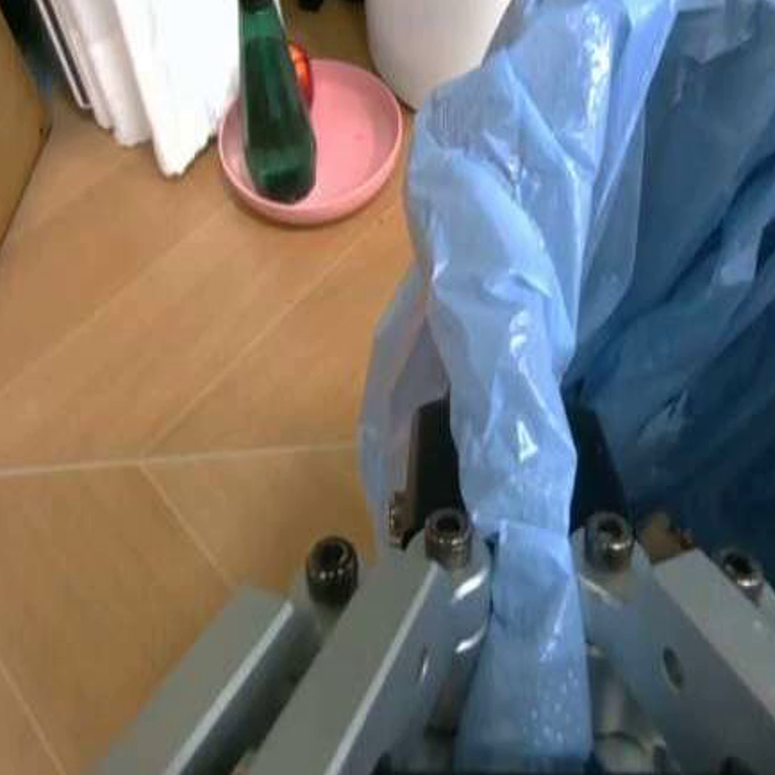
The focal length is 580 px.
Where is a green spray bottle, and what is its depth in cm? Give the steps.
Location: (275, 111)
Endpoints: (240, 82), (297, 75)
Size in the image = sqrt((297 - 240)^2 + (82 - 75)^2) = 57 px
Physical size ≈ 5.5 cm
Distance from the camera = focal length * physical size / size in the image = 580 * 5.5 / 57 = 56.0 cm
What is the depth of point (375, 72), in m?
0.770
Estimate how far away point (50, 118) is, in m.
0.688
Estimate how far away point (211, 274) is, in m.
0.596
